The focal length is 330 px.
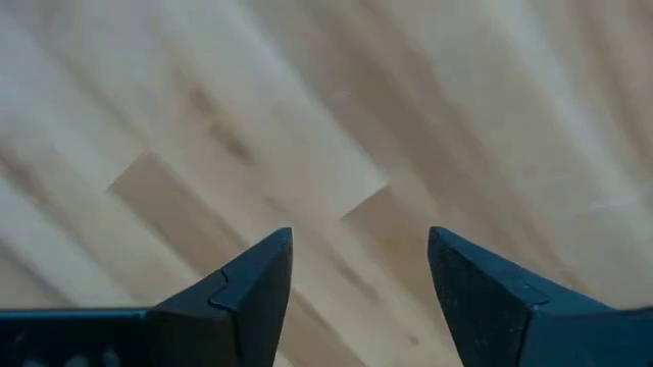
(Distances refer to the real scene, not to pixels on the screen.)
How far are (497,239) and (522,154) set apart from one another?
49 mm

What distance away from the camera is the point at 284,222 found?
0.19 metres

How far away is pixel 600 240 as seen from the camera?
0.596ft

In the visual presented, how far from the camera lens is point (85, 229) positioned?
207 millimetres

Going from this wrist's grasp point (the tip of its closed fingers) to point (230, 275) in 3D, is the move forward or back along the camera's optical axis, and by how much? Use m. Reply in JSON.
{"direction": "back", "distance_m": 0.038}

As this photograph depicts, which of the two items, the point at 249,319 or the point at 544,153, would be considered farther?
the point at 544,153

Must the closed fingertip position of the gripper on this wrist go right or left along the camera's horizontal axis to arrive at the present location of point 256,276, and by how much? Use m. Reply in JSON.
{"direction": "left", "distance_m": 0.027}

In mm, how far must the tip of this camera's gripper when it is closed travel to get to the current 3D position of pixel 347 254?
91

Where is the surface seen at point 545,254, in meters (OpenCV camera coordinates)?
(0.121, 0.040, 0.187)

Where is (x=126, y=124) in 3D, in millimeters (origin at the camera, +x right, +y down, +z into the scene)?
(-115, -33, 183)

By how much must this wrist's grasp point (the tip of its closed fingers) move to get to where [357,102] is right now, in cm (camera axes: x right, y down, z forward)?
(0.2, -6.0, 6.0)

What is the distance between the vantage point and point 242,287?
0.07 m

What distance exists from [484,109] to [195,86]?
14.9cm

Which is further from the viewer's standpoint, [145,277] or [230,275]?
[145,277]

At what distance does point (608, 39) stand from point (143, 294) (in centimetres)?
29.7

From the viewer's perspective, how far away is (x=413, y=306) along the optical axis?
0.20 metres

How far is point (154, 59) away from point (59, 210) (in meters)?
0.12

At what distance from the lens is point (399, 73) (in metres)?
0.16

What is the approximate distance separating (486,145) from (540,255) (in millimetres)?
74

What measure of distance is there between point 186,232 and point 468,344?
0.17m

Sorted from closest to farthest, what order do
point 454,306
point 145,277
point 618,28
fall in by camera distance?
point 454,306 → point 618,28 → point 145,277

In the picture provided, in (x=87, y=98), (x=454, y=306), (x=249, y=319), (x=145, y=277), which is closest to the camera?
(x=249, y=319)

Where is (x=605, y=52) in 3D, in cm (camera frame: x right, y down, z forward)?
(12.7, -6.1, 15.3)

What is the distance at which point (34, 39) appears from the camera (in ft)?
0.57

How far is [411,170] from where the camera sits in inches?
7.02

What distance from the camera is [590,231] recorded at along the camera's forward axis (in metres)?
0.18
